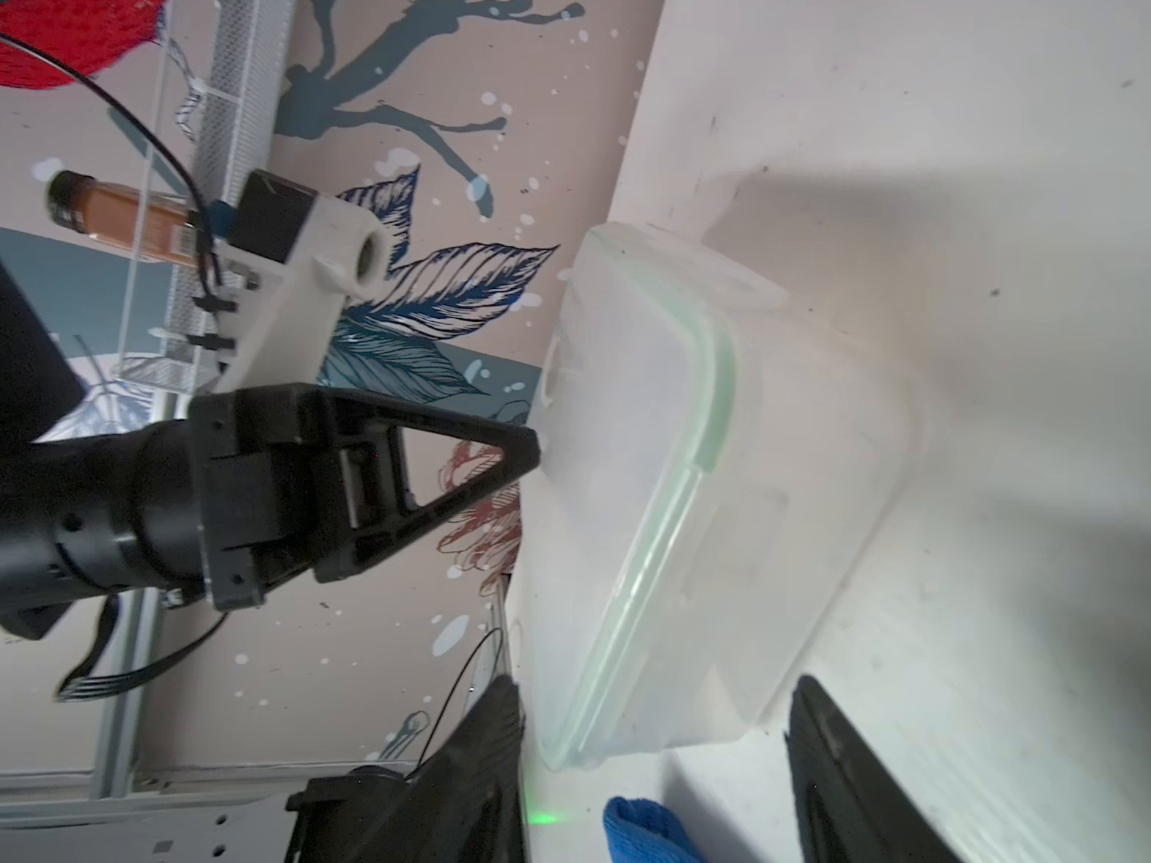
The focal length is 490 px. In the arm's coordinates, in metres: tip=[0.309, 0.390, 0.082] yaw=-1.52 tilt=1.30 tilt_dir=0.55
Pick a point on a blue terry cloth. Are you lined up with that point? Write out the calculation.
Blue terry cloth: pixel (633, 834)
Spot straight below the gripper: (899, 713)
Offset right in the image ≈ -0.122 m
Offset up in the image ≈ -0.035 m
Image right, in the arm's axes = (cos(yaw), sin(yaw)) = (cos(-1.52), sin(-1.52)) = (0.051, -0.999)
Image up, in the arm's axes = (-sin(yaw), cos(yaw)) = (0.999, 0.051)
Move = offset right × image right + offset up × image up = -0.122 × (0.051, -0.999) + (-0.035) × (0.999, 0.051) = (-0.041, 0.120) m
Target = tip + move = (0.309, 0.390) + (-0.041, 0.120) = (0.268, 0.510) m
Distance to move = √((-0.041)² + 0.120²) = 0.127 m
Lined up (within 0.02 m)? 0.127 ≥ 0.02, so no
